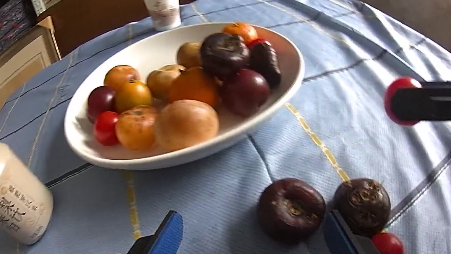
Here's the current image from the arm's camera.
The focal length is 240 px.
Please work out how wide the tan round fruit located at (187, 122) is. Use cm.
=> 3.1 centimetres
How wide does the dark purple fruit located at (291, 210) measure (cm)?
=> 4.0 centimetres
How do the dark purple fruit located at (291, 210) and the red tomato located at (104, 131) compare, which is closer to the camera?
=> the dark purple fruit
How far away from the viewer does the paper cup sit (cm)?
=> 34.7 centimetres
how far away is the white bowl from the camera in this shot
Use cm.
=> 29.0 centimetres
